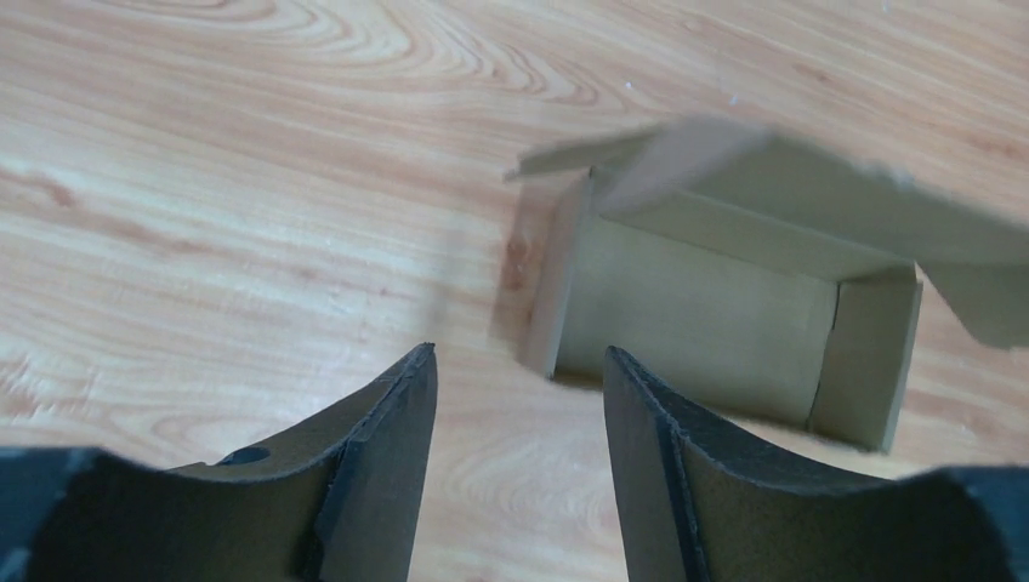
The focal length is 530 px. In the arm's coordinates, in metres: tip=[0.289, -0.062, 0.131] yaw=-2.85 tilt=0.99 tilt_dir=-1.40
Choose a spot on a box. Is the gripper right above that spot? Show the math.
Box: at (738, 245)
Where the gripper would land: (475, 349)
Offset right in the image: about 0.138 m
Offset up in the image: about 0.057 m
Image right, in the arm's axes = (cos(yaw), sin(yaw)) = (cos(-2.85), sin(-2.85)) = (-0.958, -0.287)
Image up, in the arm's axes = (-sin(yaw), cos(yaw)) = (0.287, -0.958)
Move = offset right * image right + offset up * image up = 0.138 * (-0.958, -0.287) + 0.057 * (0.287, -0.958) = (-0.116, -0.094) m
Target = tip + move = (0.289, -0.062) + (-0.116, -0.094) = (0.173, -0.156) m
Distance to move = sqrt((-0.116)^2 + (-0.094)^2) = 0.149 m
Lined up (within 0.02 m)? 0.149 >= 0.02, so no
